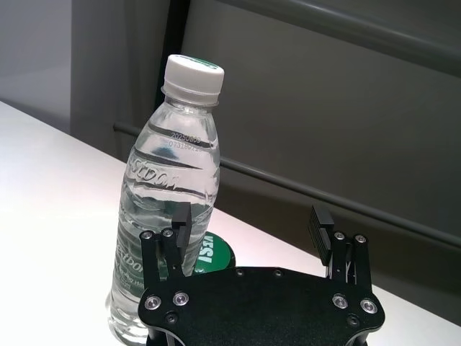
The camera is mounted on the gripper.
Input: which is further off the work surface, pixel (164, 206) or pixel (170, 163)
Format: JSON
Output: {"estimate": "pixel (170, 163)"}
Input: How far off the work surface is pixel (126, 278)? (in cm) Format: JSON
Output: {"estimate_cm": 8.1}
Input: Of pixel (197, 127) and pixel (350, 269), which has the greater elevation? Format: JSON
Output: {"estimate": "pixel (197, 127)"}
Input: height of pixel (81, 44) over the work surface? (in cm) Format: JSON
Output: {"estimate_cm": 15.1}
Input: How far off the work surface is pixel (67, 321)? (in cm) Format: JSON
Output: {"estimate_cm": 0.0}
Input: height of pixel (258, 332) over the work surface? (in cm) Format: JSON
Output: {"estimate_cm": 16.9}
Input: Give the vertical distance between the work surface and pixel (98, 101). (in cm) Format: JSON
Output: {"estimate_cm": 3.6}
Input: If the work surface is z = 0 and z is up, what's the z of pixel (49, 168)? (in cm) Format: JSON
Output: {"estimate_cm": 0.0}
